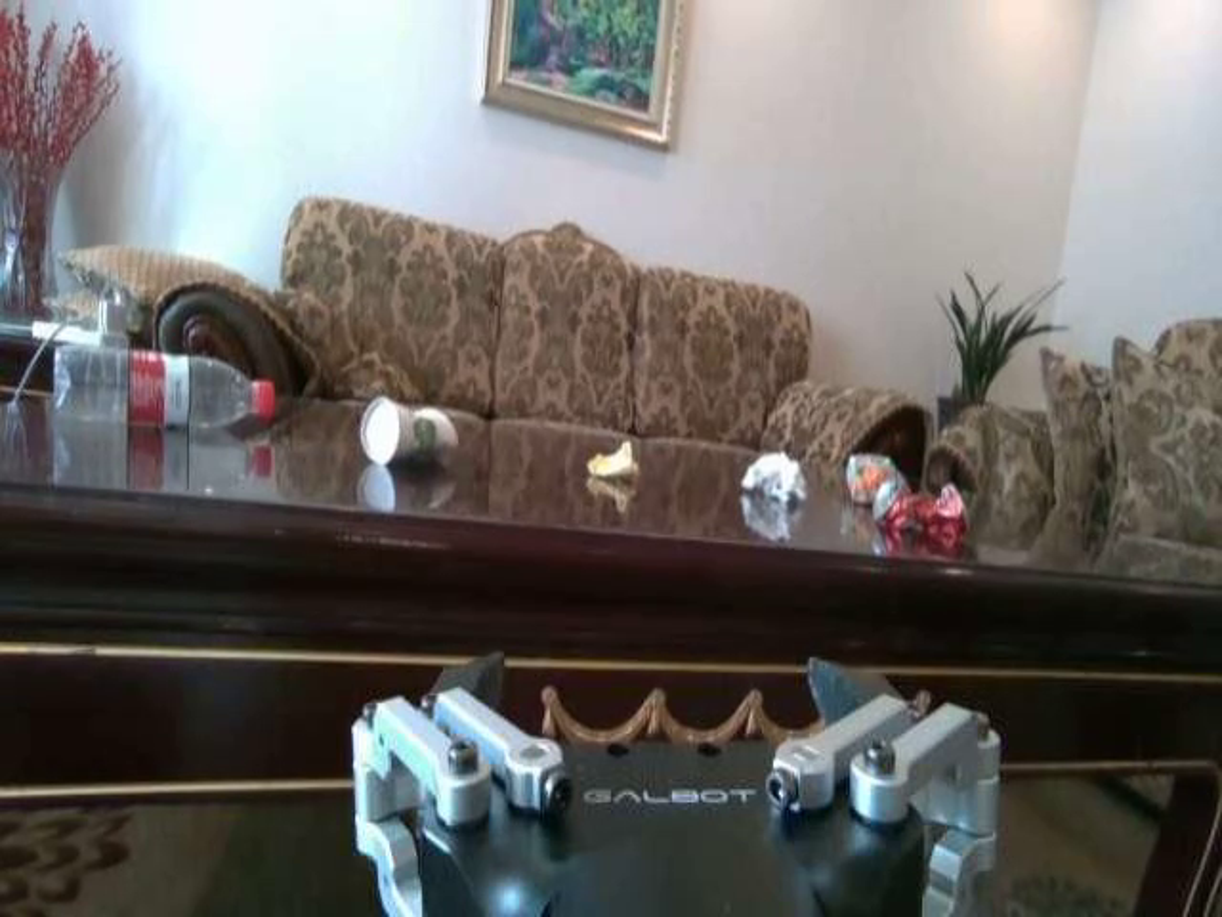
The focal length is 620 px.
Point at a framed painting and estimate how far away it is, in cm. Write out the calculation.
Pixel: (583, 65)
Edges: (485, 59), (679, 76)
Span in the image = √((679 - 485)² + (76 - 59)²) = 195 px
True span ≈ 81.3 cm
Distance from the camera = focal length × true span / span in the image = 620 × 81.3 / 195 = 258.5 cm
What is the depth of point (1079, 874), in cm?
118.9
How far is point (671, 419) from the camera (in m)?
2.416
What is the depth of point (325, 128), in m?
2.378
